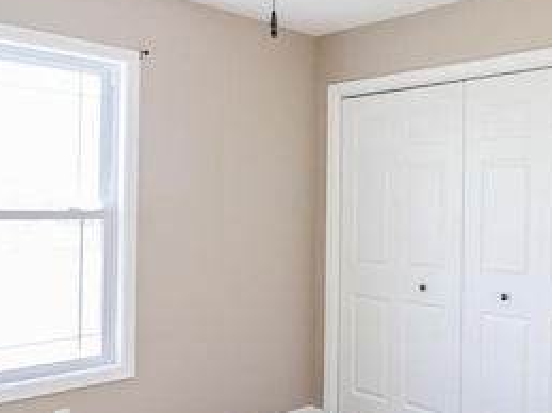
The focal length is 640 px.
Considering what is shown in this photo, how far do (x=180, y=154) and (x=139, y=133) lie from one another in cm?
26

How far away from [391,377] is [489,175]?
4.49ft

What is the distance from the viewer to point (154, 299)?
347cm

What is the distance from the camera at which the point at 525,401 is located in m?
3.08

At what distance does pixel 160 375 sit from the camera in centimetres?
348

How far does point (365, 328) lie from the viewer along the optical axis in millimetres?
3954

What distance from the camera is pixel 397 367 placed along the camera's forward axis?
3.74 metres

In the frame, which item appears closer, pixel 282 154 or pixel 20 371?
pixel 20 371

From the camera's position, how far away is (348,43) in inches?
159

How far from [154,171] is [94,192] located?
0.32m

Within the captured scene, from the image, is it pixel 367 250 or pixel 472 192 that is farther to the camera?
pixel 367 250

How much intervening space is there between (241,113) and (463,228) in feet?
4.75

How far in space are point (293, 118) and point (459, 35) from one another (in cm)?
119

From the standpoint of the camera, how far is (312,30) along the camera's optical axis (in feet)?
13.5

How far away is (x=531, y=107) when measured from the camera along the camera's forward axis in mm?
3075

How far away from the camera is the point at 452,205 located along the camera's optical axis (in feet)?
11.3

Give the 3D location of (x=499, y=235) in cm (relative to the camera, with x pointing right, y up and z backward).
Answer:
(117, -15, -320)

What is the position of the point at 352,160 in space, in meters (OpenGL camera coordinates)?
(0.50, 0.29, -4.03)

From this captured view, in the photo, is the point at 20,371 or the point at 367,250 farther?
the point at 367,250

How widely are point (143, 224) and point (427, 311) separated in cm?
162

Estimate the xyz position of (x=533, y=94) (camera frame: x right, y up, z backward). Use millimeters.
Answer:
(1290, 558, -3065)
